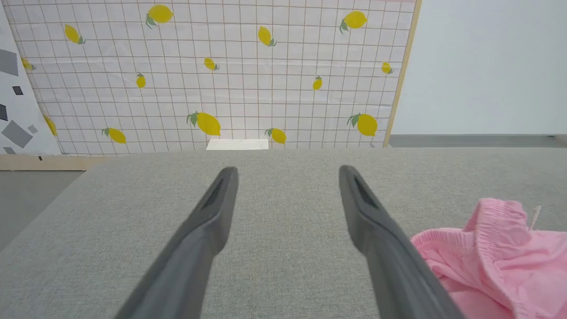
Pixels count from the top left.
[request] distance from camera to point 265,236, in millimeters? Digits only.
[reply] 275
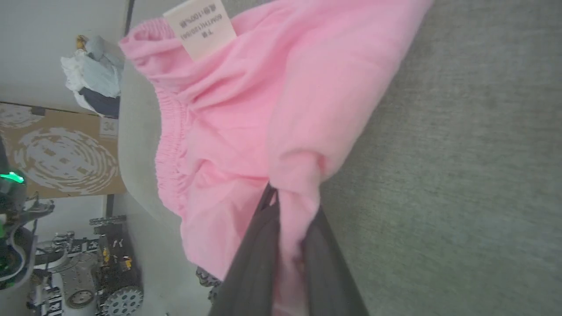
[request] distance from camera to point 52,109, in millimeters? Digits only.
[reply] 995
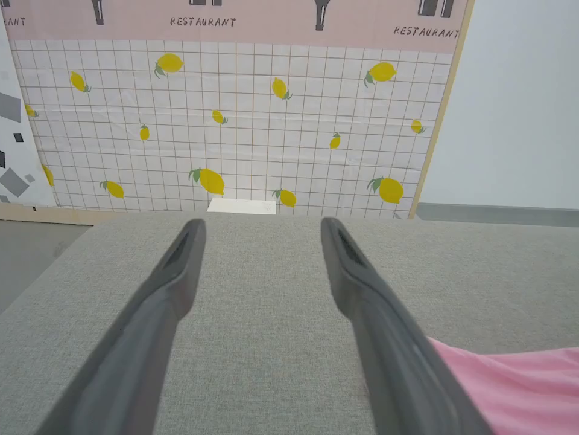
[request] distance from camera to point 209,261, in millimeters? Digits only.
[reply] 356
